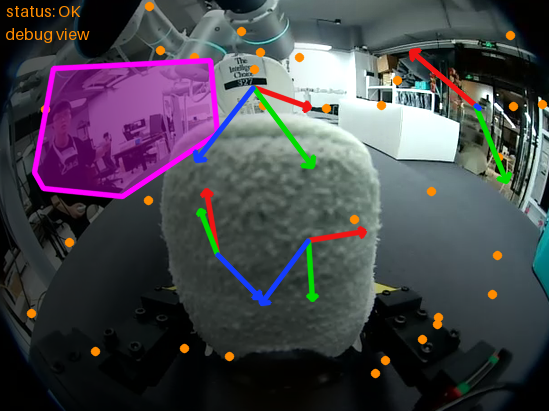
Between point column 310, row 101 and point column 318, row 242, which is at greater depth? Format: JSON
{"answer": "point column 310, row 101"}
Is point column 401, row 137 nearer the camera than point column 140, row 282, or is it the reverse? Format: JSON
{"answer": "point column 140, row 282"}
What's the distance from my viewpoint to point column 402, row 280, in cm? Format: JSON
{"answer_cm": 12.2}
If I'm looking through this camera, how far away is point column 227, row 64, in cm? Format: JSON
{"answer_cm": 11.6}
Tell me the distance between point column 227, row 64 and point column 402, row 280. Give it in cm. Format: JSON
{"answer_cm": 22.6}
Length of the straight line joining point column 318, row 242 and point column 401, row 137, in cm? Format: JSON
{"answer_cm": 46.6}
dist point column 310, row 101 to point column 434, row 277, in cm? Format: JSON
{"answer_cm": 405.9}
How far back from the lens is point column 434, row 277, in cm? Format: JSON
{"answer_cm": 11.5}
